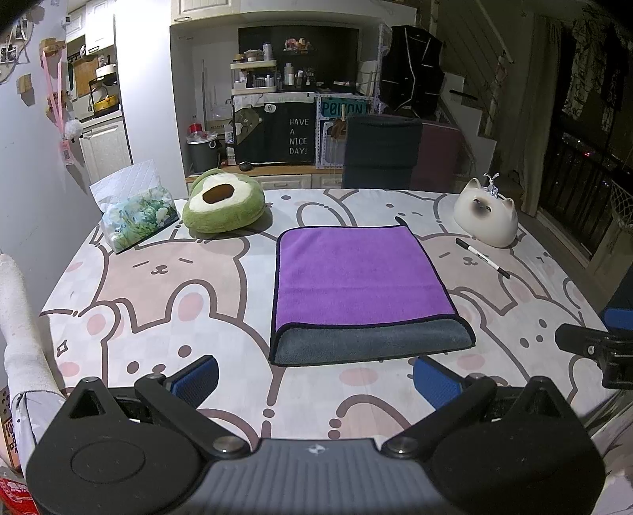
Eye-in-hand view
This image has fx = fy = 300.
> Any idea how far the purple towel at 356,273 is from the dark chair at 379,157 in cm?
100.4 centimetres
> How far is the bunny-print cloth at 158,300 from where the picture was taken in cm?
44.2 centimetres
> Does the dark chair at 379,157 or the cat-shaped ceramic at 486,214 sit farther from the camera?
The dark chair
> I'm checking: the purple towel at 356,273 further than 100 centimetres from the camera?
No
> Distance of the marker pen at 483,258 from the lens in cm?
55.6 centimetres
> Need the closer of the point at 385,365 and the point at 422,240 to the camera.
The point at 385,365
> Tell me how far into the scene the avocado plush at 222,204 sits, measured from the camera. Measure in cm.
52.8 centimetres
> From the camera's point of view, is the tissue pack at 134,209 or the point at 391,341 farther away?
The tissue pack at 134,209
